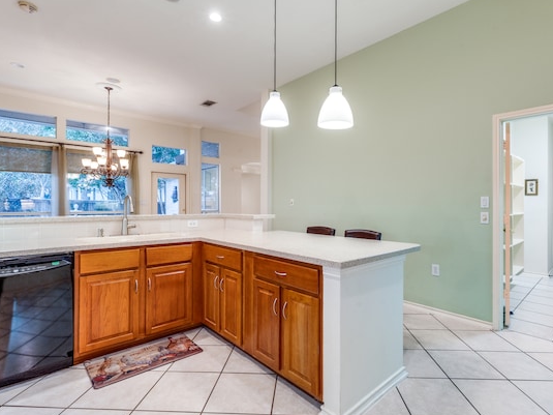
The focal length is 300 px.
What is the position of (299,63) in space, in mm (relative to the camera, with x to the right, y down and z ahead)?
(327, -2011, 4240)

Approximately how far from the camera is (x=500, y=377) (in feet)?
6.32

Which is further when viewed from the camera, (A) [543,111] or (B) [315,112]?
(B) [315,112]

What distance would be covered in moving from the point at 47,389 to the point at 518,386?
299 cm

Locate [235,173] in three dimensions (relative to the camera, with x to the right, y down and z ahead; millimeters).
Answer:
(-1137, -950, 8531)

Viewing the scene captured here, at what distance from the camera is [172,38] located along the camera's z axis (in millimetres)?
3672

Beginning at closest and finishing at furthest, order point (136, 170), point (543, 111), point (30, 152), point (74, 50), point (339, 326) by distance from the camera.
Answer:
point (339, 326) → point (543, 111) → point (74, 50) → point (30, 152) → point (136, 170)

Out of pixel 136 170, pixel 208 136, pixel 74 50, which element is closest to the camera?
pixel 74 50

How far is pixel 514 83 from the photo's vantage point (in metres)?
2.55

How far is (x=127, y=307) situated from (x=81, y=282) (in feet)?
1.28

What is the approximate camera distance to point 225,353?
238cm

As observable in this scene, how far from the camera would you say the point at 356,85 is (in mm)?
3827

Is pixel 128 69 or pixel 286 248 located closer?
pixel 286 248

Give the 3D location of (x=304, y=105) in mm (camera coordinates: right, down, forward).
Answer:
(432, -1548, 4574)

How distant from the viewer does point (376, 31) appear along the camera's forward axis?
3387 millimetres

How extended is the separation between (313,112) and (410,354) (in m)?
3.36

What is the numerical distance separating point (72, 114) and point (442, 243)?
6.72 m

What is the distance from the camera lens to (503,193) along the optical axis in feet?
8.88

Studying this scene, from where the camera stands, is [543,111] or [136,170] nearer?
[543,111]

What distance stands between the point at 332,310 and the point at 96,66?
4764mm

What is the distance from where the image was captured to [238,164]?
8616mm

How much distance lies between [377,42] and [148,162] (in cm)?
539

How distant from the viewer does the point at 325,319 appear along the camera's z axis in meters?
1.62
